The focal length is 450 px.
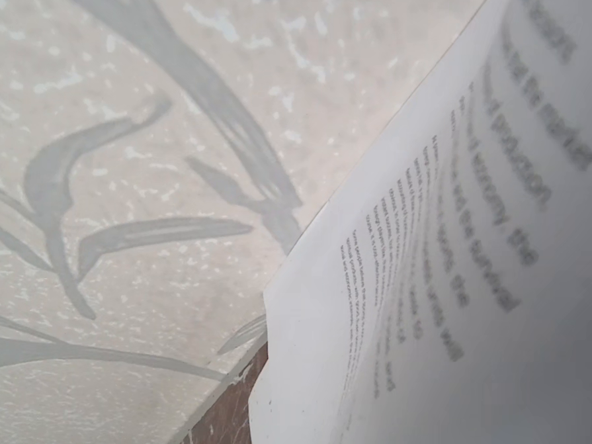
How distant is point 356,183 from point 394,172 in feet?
0.108

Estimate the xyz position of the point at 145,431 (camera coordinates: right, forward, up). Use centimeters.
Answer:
(-20.1, 55.4, -26.1)

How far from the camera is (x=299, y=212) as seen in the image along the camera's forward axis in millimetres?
285

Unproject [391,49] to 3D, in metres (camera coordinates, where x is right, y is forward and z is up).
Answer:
(0.042, 0.216, 0.071)

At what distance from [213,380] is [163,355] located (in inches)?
2.77

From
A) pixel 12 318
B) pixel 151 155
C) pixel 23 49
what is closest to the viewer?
pixel 23 49

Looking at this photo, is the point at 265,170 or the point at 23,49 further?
the point at 265,170

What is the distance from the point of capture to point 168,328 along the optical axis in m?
0.374

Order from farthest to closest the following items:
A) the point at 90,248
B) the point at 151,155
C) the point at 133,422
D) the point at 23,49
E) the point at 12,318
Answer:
the point at 133,422, the point at 12,318, the point at 90,248, the point at 151,155, the point at 23,49

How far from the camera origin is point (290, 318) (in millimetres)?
293

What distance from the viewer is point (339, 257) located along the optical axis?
0.840ft

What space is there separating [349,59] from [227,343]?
26.6 centimetres

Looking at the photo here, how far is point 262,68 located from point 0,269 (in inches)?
9.25

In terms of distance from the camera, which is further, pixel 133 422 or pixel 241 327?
pixel 133 422

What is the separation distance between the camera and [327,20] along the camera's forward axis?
205mm

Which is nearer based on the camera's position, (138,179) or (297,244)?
(138,179)

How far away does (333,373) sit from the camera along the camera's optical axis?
237 millimetres

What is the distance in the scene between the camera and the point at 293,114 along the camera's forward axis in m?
0.236

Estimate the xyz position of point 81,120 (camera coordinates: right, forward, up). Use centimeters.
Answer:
(-11.1, 22.9, 4.8)

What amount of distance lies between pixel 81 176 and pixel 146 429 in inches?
16.27

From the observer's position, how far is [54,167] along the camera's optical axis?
0.811ft

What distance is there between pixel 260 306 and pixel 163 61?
0.200 metres

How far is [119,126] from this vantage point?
23.3 centimetres
